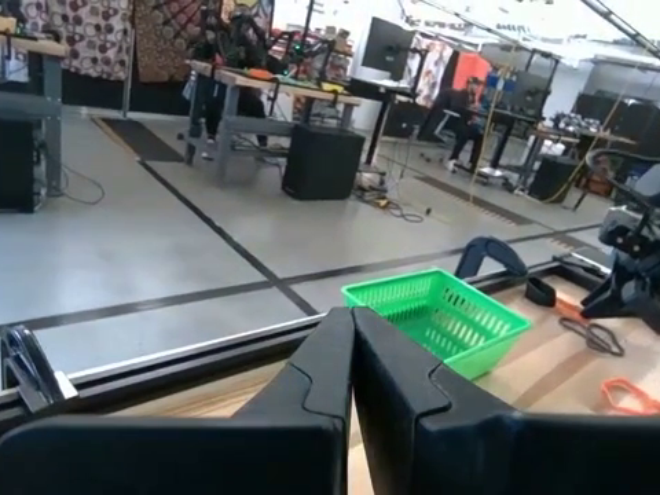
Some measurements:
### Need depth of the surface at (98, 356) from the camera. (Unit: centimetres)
151.1 cm

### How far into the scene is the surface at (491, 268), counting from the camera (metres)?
0.696 m

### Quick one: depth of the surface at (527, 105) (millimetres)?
4839 mm

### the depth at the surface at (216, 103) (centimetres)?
401.1 cm

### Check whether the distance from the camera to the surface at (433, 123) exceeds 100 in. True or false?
True

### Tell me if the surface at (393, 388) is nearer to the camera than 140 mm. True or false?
True

